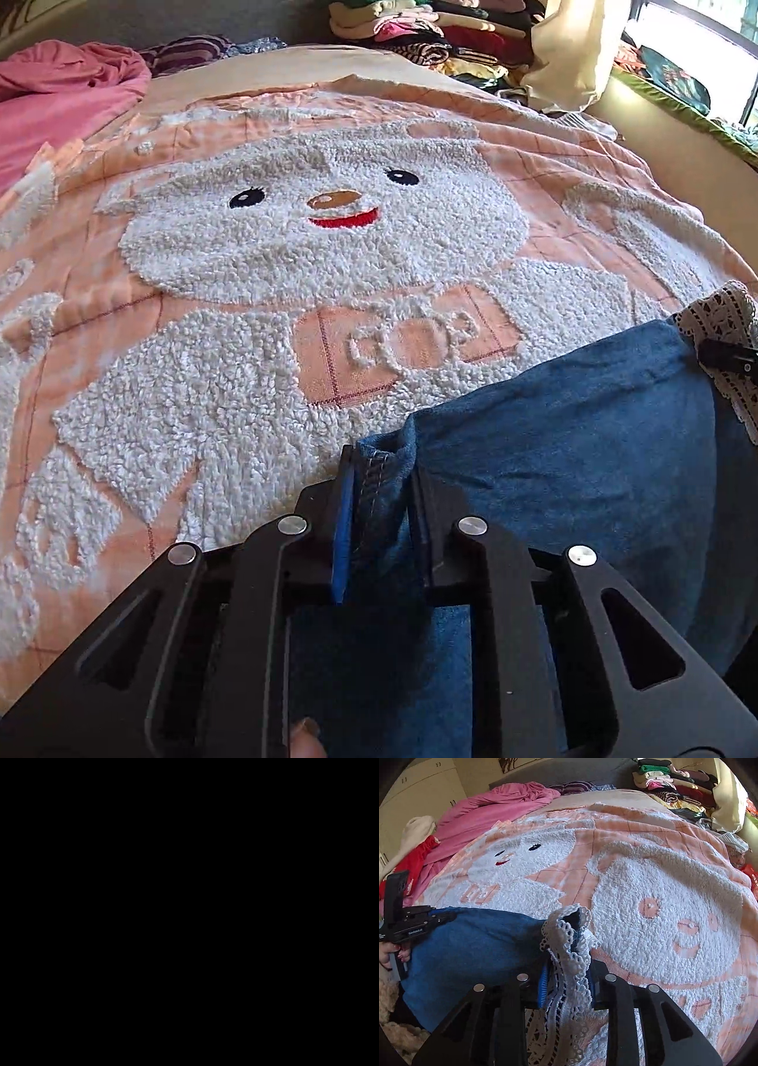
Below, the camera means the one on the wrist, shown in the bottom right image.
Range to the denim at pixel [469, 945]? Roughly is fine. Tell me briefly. Close to 0.14 meters.
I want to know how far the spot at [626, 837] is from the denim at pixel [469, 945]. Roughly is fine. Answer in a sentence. That's roughly 0.28 meters.
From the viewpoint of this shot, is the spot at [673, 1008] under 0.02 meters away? No
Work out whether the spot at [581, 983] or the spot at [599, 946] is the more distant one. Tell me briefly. The spot at [599, 946], I'd say.
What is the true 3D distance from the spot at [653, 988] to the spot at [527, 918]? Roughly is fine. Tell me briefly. Close to 0.13 meters.
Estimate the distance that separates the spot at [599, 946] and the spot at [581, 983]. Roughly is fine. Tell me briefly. approx 0.05 meters
